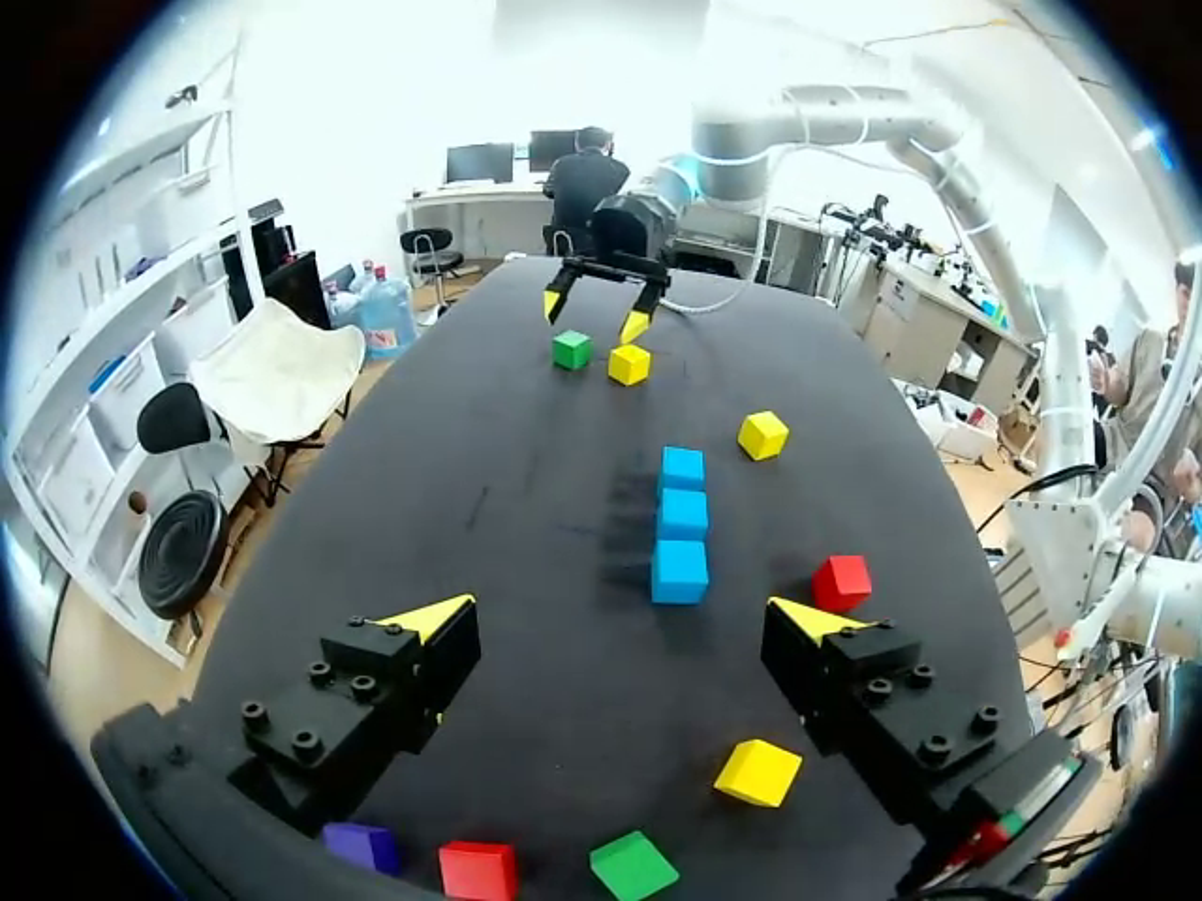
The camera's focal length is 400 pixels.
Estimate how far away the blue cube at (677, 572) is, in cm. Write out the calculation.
True span ≈ 3.3 cm
Opposite edges: (652, 572), (707, 572)
Apparent span = 707 - 652 = 55 px
Depth = focal length · true span / apparent span = 400 · 3.3 / 55 = 24.0 cm
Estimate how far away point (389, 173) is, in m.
1.784
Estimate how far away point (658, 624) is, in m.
0.231
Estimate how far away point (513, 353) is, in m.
0.442
